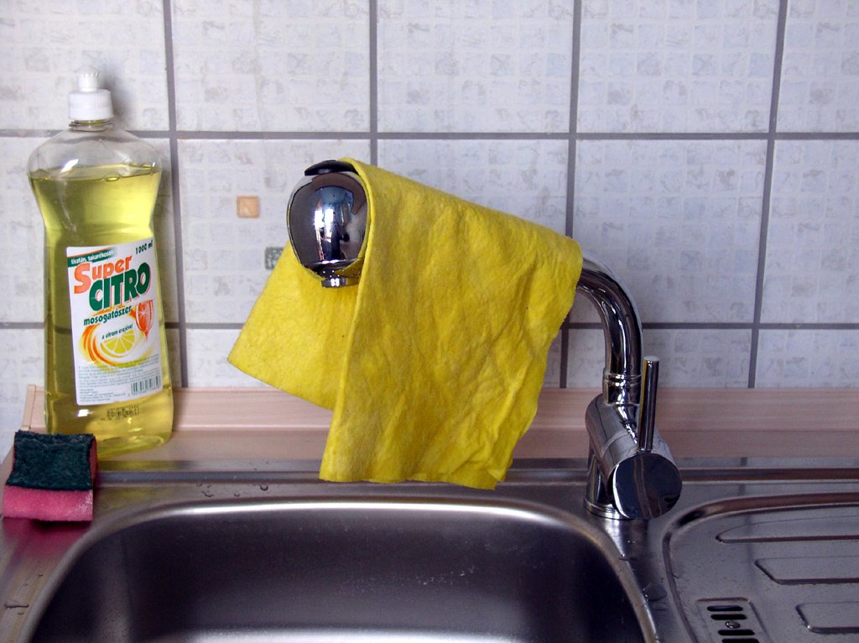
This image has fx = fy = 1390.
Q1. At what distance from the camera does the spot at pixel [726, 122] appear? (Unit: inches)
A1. Around 41.2 inches.

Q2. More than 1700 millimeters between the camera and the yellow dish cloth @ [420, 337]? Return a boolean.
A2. False

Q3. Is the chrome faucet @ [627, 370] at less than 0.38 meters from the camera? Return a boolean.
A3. False

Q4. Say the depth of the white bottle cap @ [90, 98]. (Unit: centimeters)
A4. I'd say 97.2 centimeters.

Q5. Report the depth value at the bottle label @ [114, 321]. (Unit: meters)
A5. Around 1.000 meters.

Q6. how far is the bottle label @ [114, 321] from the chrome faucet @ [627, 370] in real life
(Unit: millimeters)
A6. The distance is about 367 millimeters.

